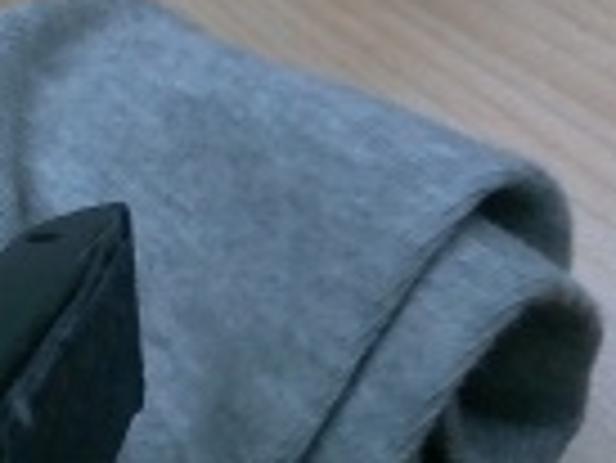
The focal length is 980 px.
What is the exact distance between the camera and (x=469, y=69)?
0.17 metres

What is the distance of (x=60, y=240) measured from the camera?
0.09m

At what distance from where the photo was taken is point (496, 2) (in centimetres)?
17.2

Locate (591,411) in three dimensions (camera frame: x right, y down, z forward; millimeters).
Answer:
(40, 25, 137)

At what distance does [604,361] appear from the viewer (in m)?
0.14

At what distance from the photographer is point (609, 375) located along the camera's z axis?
13.9 cm

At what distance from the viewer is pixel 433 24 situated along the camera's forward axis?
0.556 ft

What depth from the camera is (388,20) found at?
0.559 feet

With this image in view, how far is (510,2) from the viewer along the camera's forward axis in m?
0.17

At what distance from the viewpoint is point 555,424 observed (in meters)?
0.11

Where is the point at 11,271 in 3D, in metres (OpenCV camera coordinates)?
(-0.024, 0.003, 0.083)
